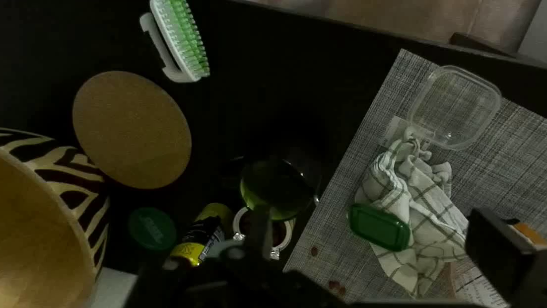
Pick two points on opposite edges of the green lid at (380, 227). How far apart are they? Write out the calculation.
Physical span ~ 8.7 cm
Edges: (348, 214), (408, 239)
Span in pixels = sqrt((408 - 348)**2 + (239 - 214)**2) = 65 px
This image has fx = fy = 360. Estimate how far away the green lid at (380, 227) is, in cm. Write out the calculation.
Distance = focal length * physical span / span in pixels = 360 * 8.7 / 65 = 48.2 cm
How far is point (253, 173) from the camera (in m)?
0.43
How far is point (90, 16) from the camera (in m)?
0.47
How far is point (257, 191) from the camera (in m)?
0.44
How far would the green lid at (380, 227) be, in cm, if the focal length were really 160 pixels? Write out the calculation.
Distance = focal length * physical span / span in pixels = 160 * 8.7 / 65 = 21.4 cm
